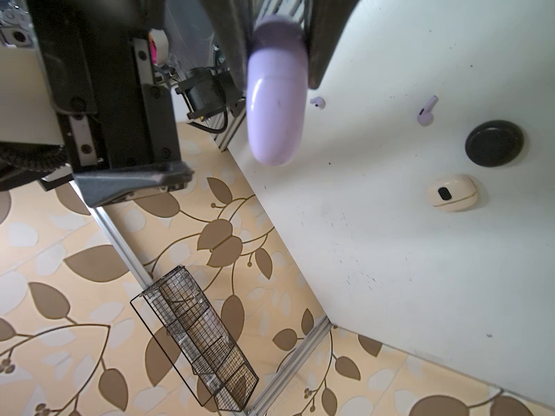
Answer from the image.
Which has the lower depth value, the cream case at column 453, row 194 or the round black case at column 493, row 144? the round black case
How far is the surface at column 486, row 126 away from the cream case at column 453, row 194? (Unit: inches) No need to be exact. 3 inches
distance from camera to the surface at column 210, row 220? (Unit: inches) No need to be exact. 31 inches
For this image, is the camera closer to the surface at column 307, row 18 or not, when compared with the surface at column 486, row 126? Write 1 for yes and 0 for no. 1
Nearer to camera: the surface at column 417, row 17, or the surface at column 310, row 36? the surface at column 310, row 36
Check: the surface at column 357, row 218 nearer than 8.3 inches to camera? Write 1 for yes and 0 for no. 0
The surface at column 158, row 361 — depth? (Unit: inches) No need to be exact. 26 inches
